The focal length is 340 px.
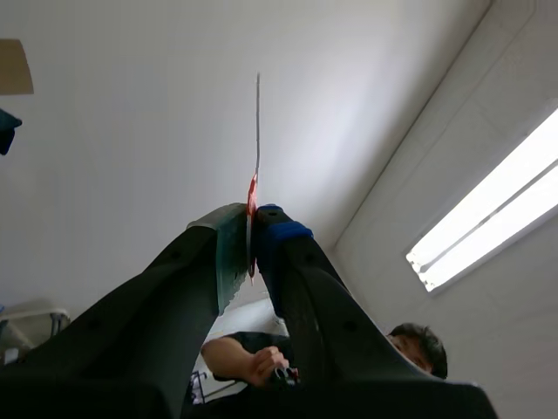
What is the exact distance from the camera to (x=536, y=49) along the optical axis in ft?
3.953

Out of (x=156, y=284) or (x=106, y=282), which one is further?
(x=106, y=282)

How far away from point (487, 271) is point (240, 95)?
4.472ft

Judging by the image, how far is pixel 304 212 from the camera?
2.183 m

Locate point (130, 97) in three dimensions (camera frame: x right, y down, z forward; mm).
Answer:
(-492, -351, 1081)

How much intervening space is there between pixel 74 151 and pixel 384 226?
174.6 cm

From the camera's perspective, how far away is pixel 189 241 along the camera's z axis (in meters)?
0.095

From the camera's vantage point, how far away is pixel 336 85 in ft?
4.580

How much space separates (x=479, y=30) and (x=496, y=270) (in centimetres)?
102.9

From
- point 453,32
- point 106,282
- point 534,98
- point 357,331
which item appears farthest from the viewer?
point 106,282

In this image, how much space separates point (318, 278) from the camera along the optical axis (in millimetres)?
80

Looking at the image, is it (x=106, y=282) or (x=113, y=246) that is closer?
(x=113, y=246)

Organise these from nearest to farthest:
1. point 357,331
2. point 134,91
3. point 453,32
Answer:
1. point 357,331
2. point 134,91
3. point 453,32

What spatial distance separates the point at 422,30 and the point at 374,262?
152.9 cm

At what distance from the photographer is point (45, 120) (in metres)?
1.029

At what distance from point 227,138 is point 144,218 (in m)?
0.575

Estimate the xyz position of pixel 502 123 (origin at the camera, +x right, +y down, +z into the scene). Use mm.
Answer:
(878, -337, 1358)

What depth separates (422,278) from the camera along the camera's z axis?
199.3cm

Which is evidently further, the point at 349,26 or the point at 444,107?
the point at 444,107

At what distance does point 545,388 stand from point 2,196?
90.75 inches

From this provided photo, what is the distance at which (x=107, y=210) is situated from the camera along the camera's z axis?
145.6cm

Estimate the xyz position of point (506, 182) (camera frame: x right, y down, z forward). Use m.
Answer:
(0.919, -0.105, 1.393)

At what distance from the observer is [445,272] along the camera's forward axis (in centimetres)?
182.4
